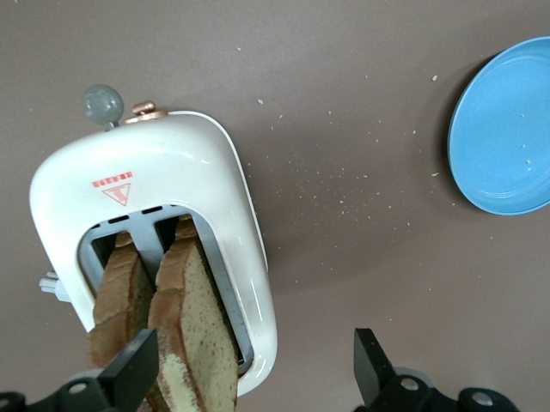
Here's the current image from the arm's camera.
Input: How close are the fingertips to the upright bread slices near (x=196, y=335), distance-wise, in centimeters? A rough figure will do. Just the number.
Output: 4
